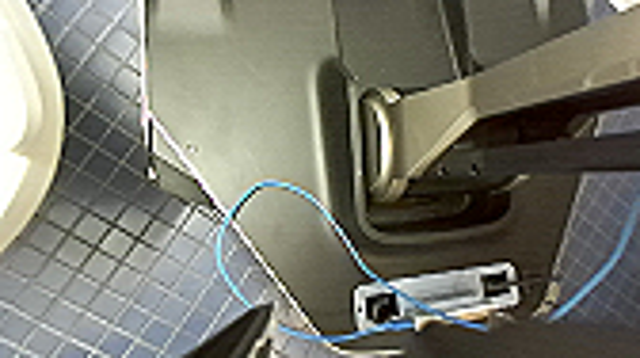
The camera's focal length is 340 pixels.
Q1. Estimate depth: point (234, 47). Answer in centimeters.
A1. 40.0 cm

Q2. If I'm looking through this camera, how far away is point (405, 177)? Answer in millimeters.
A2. 319 mm

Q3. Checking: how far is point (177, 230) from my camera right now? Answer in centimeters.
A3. 66.0 cm

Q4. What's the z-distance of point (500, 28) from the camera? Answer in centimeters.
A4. 47.9 cm

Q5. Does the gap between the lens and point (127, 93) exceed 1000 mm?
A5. No

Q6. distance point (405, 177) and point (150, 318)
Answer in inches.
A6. 22.8 in

